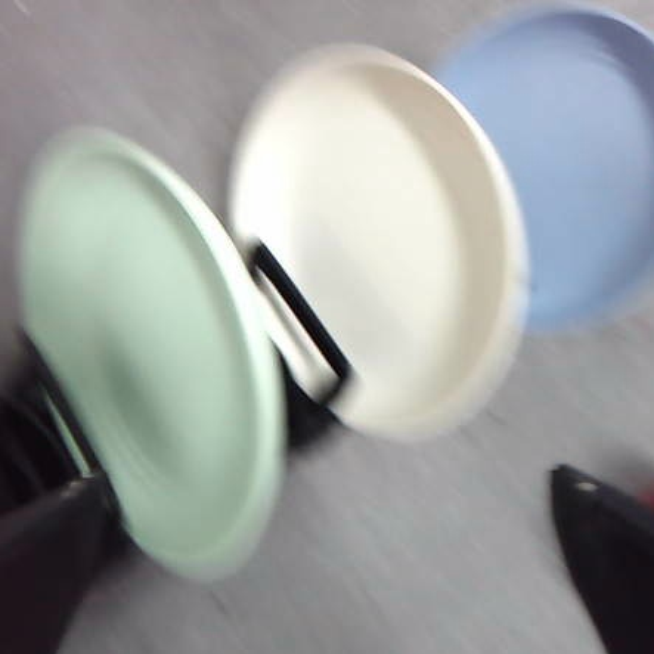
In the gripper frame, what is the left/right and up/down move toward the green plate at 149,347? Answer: Left: 8.5 cm; down: 3.6 cm.
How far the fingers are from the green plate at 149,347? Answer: 20.6 cm.
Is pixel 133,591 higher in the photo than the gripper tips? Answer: No.
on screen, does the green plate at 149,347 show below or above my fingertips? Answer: Above.
